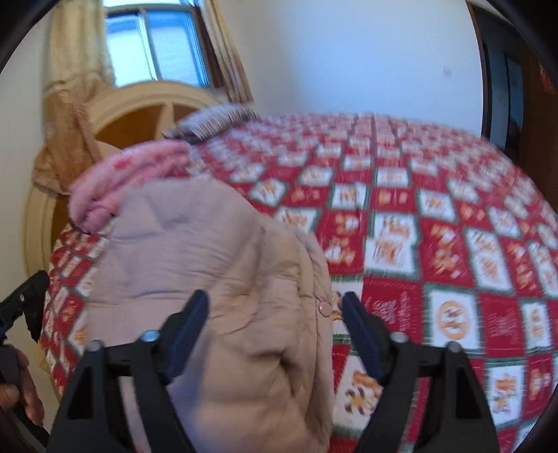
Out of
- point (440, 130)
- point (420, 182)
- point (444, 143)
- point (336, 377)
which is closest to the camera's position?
point (336, 377)

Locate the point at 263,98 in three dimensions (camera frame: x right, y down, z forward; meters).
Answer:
(-0.100, -1.501, 1.944)

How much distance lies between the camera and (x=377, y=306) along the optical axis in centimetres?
22.9

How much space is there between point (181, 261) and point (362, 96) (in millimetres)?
2207

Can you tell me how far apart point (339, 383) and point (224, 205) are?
210mm

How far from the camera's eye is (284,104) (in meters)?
1.935

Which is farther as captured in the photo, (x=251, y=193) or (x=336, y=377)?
(x=251, y=193)

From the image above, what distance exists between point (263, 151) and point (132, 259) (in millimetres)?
641

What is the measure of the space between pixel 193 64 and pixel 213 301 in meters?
2.179

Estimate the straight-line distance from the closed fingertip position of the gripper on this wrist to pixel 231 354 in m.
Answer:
0.045

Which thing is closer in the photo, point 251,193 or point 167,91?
point 251,193

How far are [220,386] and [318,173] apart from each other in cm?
52.7

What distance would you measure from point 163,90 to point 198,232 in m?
1.454

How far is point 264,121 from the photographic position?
4.382 feet

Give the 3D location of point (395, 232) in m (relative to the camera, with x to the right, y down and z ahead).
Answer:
(0.205, -0.010, 0.317)

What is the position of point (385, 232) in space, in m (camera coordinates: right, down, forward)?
(0.188, -0.010, 0.322)

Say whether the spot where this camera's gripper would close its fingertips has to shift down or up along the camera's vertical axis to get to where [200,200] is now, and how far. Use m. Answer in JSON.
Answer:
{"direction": "up", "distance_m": 0.077}

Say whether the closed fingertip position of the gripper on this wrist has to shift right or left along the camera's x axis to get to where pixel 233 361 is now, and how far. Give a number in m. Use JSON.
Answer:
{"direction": "left", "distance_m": 0.024}

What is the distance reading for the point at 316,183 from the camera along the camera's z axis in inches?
19.37

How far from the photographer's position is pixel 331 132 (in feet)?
2.706

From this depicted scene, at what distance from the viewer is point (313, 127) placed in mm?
941

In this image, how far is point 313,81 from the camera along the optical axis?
1.672m

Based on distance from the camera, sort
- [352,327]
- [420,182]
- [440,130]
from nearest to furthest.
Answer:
[352,327], [420,182], [440,130]

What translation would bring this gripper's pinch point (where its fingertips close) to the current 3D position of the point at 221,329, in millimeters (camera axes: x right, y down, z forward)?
(-35, 23, 1)

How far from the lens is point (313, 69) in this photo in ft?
5.188

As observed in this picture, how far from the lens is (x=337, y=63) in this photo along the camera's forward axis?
1465 mm
